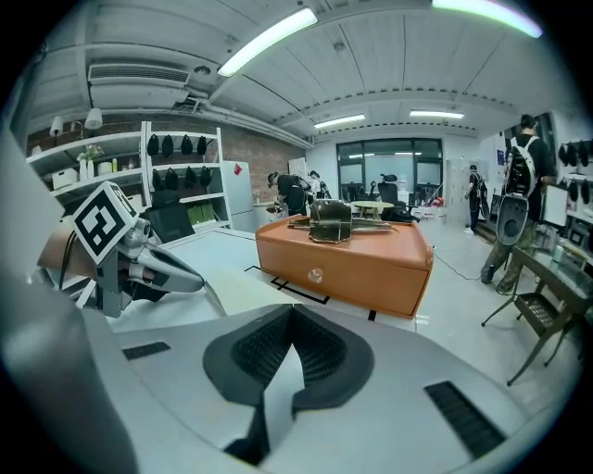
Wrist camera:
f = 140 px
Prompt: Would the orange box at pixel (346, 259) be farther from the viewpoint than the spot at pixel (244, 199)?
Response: Nope

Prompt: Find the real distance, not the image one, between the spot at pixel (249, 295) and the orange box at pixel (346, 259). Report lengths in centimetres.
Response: Approximately 12.2 centimetres.

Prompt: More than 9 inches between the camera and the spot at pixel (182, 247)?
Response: Yep

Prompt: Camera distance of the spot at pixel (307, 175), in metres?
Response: Estimated at 4.016 metres.

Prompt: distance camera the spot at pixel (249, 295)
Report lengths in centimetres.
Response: I'd say 15.7 centimetres.

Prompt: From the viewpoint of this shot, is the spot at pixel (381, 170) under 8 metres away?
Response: Yep

